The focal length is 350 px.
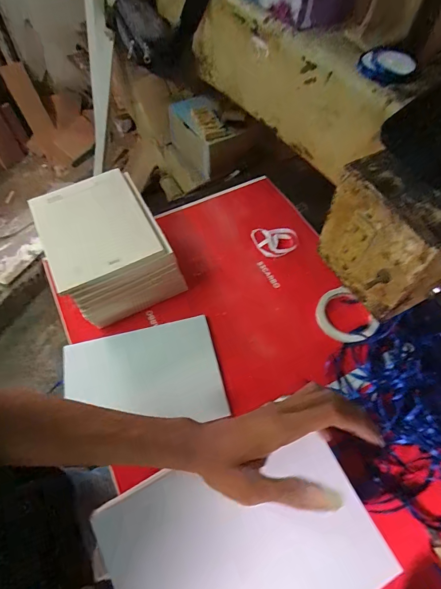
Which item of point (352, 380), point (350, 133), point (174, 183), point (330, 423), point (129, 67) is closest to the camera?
point (330, 423)

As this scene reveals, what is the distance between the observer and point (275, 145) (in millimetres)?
937

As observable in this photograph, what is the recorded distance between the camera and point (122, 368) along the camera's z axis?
596mm

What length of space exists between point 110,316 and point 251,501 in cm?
39.1

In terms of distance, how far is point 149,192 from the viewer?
4.644 ft

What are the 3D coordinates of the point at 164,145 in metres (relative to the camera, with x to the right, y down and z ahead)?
(-0.185, -0.489, 1.168)

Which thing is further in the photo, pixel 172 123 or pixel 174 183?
pixel 174 183

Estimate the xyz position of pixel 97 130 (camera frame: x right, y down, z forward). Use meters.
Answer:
(-0.577, -0.771, 1.666)

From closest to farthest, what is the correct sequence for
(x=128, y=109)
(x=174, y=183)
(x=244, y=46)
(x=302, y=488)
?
(x=302, y=488) < (x=244, y=46) < (x=174, y=183) < (x=128, y=109)

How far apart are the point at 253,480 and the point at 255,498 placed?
12 millimetres

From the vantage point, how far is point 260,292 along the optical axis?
0.654 metres

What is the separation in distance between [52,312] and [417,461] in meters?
1.393

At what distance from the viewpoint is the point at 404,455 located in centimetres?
47.6

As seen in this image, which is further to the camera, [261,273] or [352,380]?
[261,273]

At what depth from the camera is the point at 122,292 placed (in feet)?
1.814

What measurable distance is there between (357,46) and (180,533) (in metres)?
0.575

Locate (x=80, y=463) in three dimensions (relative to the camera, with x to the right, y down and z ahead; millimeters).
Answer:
(-122, 147, 308)

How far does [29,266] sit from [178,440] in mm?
1365

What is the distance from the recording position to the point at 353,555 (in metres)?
0.323

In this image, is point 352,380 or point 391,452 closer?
point 391,452

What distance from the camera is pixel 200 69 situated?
716mm

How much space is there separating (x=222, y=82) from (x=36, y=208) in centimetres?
44.2

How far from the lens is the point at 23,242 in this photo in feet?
5.007
